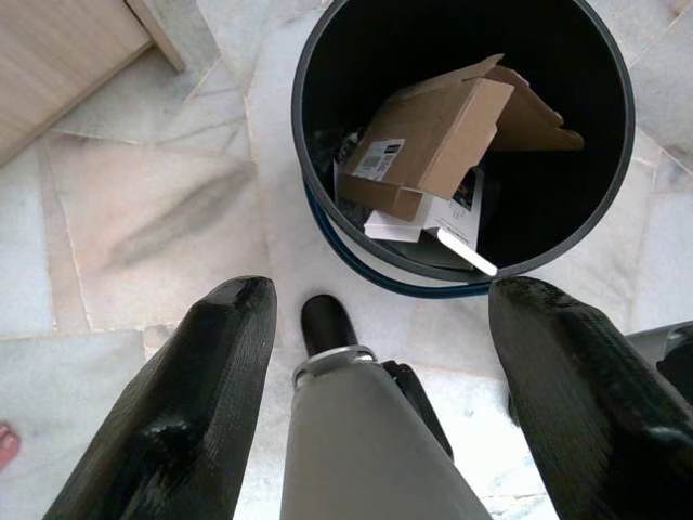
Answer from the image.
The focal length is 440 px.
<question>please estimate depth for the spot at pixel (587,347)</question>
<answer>Estimated at 6.7 cm.</answer>
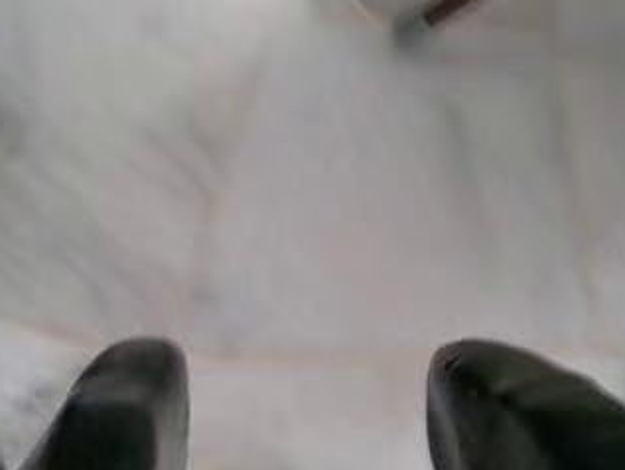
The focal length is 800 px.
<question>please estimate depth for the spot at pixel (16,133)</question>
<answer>Estimated at 64.9 cm.</answer>
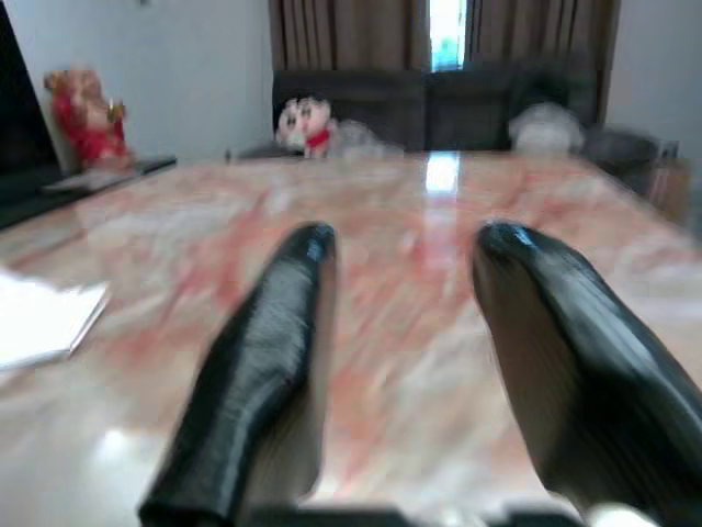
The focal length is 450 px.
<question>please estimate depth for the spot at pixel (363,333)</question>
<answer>Estimated at 33.9 cm.</answer>
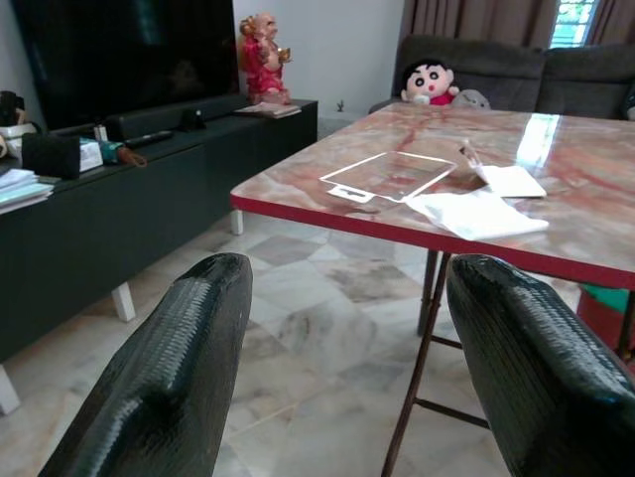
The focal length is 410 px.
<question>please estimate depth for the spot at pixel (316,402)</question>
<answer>Estimated at 106.9 cm.</answer>
